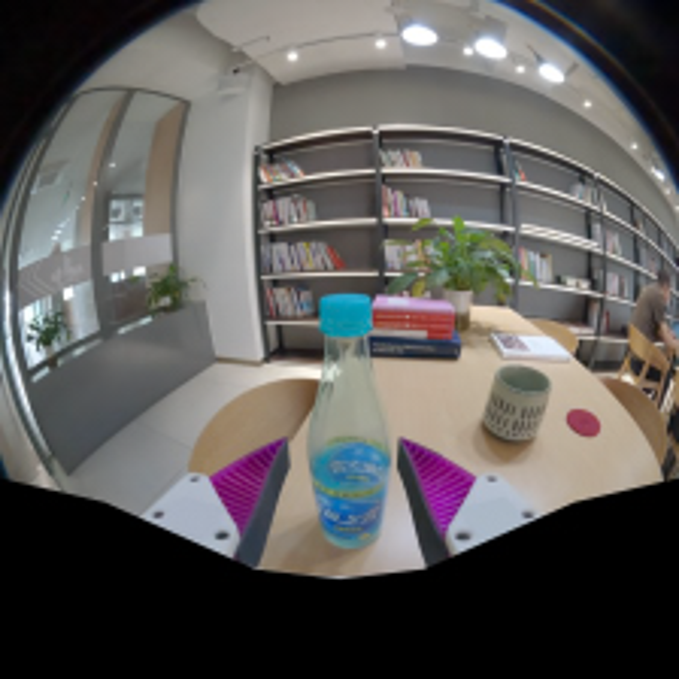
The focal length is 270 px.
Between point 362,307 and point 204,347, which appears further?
point 204,347

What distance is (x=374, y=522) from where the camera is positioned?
184 millimetres

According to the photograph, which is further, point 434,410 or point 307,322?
point 307,322

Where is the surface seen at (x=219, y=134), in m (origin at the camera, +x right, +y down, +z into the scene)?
(-1.171, -1.972, 1.757)

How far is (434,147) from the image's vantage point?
173.6 cm

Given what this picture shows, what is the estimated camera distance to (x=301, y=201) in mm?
2034

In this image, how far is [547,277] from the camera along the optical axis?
66.23 inches

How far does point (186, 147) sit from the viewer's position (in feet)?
6.11

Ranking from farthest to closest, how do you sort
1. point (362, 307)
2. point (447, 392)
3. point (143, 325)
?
point (143, 325) > point (447, 392) > point (362, 307)

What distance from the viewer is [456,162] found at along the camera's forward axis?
1.74 m

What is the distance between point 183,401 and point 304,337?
53.47 inches

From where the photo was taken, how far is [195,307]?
2247mm

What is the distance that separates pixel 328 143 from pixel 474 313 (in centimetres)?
200.4

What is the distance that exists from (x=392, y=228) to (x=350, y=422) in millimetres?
2212

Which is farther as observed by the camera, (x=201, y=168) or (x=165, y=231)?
(x=165, y=231)

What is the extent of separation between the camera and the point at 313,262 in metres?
2.20

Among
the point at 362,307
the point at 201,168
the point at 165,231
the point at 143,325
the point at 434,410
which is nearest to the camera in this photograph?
the point at 362,307

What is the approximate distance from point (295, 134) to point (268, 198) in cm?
73.5

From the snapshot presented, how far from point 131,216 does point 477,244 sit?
2.83 metres

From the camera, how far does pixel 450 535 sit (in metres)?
0.07

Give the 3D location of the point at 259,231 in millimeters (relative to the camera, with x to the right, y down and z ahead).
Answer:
(-716, -938, 2121)

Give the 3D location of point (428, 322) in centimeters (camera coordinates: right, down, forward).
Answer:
(20.9, -3.8, 60.6)

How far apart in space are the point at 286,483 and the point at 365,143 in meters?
2.49
